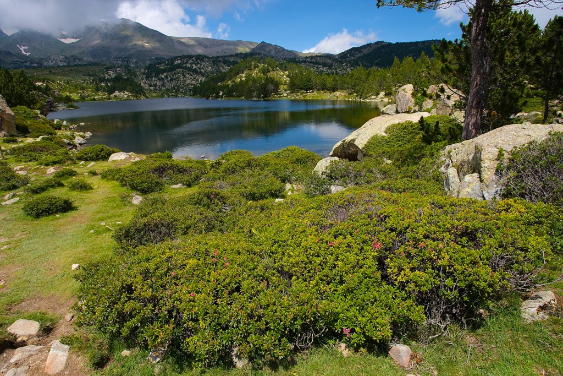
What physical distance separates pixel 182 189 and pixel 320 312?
15373 mm

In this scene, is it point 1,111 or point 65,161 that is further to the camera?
point 1,111

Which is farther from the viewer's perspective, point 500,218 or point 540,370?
point 500,218

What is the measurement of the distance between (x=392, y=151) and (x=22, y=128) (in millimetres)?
56282

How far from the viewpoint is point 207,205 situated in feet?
41.3

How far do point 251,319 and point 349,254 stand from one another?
2.64m

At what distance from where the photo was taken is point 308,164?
21.0 m

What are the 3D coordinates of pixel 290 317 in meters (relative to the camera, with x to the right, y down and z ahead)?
(0.18, 2.52, 5.03)

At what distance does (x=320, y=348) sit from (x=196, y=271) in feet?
10.9

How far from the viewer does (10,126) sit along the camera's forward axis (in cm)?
3947

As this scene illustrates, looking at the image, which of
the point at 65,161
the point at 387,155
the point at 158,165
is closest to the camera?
the point at 387,155

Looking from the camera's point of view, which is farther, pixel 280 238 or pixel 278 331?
pixel 280 238

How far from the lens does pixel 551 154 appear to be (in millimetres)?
7992

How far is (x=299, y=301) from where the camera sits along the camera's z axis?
5.32m

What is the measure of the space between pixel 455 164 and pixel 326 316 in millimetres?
10349

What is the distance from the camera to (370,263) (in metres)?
5.88

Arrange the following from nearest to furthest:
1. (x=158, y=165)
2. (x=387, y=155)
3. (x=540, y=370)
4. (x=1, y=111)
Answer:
(x=540, y=370)
(x=387, y=155)
(x=158, y=165)
(x=1, y=111)

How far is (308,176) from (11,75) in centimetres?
9222

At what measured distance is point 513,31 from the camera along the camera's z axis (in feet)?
48.2

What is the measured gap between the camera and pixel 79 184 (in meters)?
18.1

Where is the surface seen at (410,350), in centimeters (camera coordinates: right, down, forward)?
(245, 308, 491)

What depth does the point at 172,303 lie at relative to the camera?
564 centimetres

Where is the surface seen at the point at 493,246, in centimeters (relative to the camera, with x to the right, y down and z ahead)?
(476, 131, 582)
